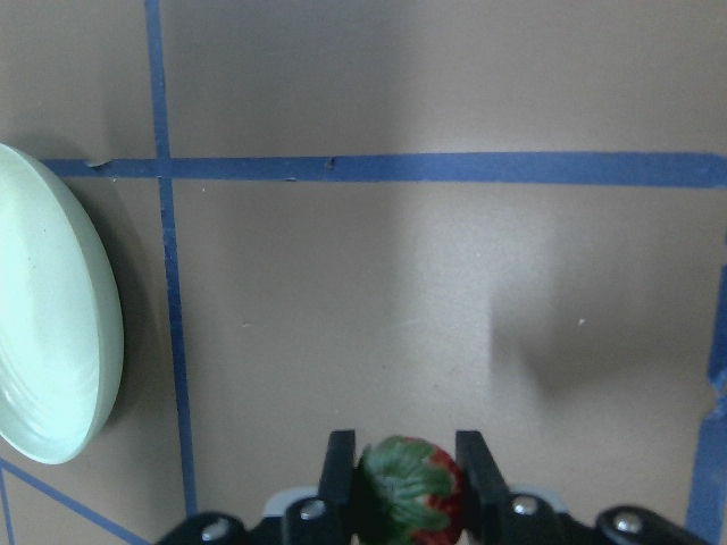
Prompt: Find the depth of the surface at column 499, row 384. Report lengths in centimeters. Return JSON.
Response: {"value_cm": 19.0}

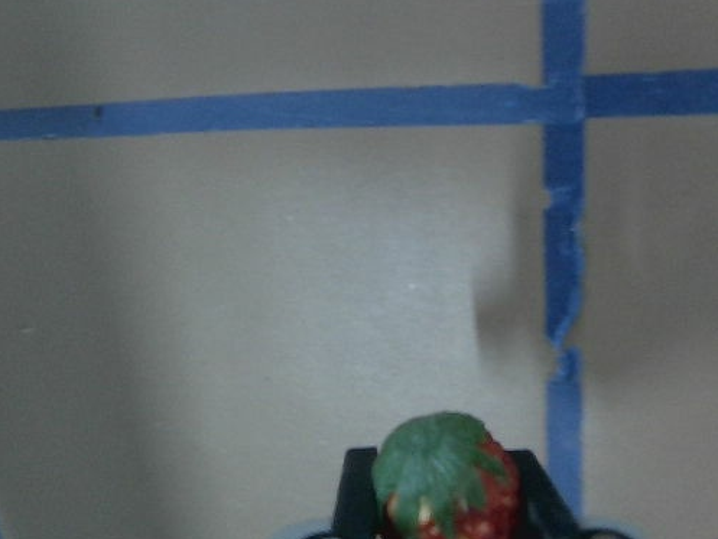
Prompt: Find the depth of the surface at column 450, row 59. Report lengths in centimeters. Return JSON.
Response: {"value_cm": 16.3}

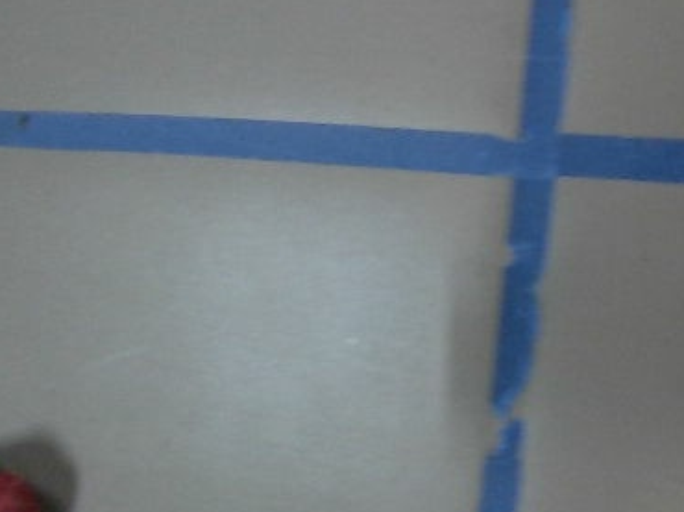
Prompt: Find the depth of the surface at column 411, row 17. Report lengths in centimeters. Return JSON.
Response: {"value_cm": 20.5}

